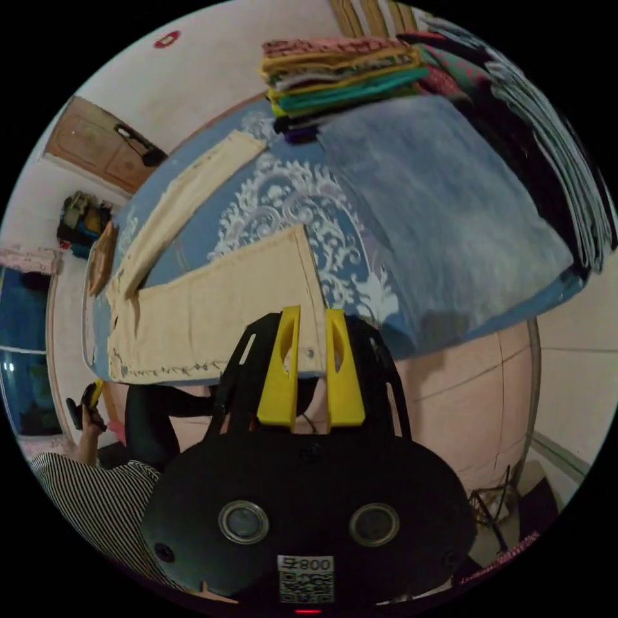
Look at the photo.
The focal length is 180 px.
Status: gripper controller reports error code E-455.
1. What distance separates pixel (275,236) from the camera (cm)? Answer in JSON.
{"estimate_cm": 32.5}
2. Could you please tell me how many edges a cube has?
Twelve edges
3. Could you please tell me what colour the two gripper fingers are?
The two gripper fingers are yellow.
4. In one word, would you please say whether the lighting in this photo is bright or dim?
Dim
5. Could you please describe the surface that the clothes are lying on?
The clothes are lying on a blue surface with an ornate white pattern.
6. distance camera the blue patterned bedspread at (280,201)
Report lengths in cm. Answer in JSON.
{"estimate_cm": 33.1}
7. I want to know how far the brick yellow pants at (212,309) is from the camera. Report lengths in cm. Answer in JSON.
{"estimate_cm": 34.7}
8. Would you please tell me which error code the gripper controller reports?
Error code E-455
